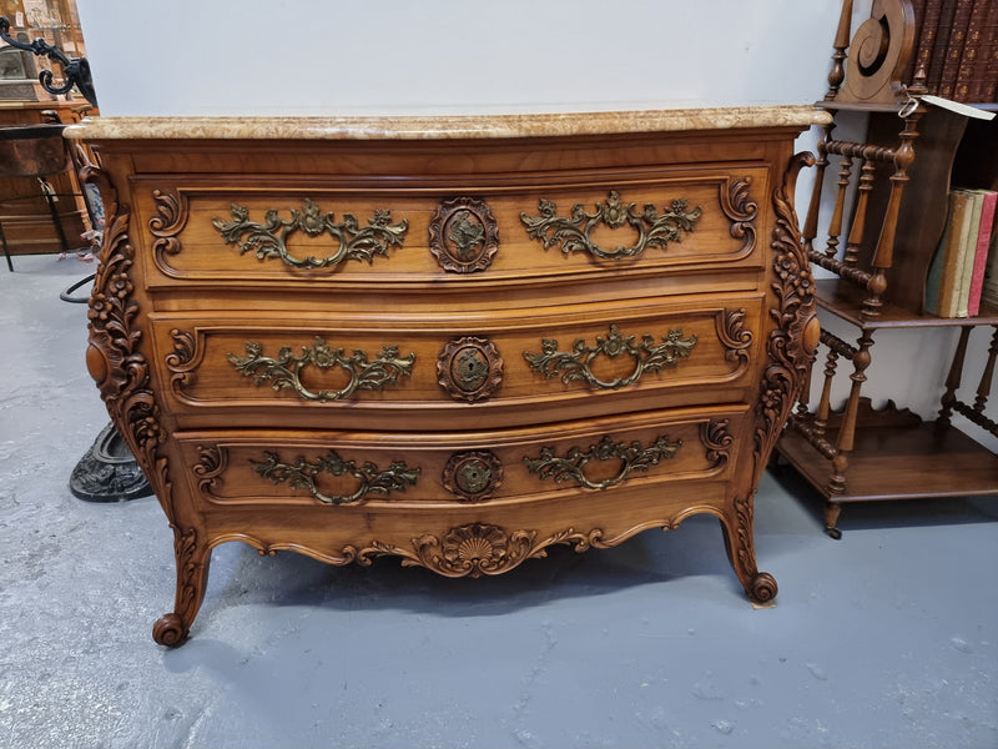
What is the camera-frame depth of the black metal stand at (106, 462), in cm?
205.5
